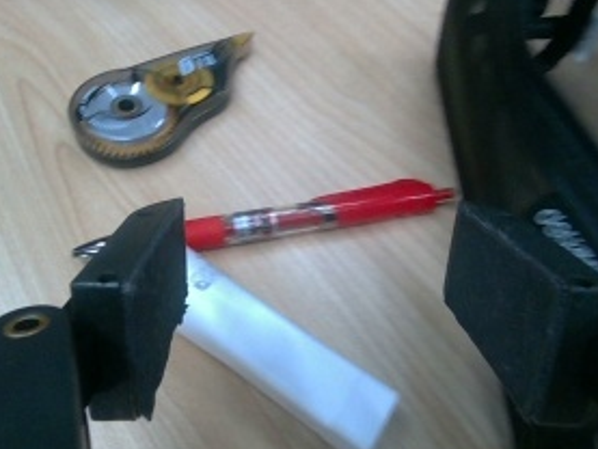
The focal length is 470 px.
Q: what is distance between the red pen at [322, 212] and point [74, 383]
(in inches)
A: About 5.3 in.
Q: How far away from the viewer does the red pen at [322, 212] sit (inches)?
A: About 7.1 in.
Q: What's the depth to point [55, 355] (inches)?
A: About 2.3 in.
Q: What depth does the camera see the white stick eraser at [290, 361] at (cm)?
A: About 14.0 cm.
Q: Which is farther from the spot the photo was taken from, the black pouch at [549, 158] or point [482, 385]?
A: Point [482, 385].
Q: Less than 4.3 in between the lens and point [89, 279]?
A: Yes.
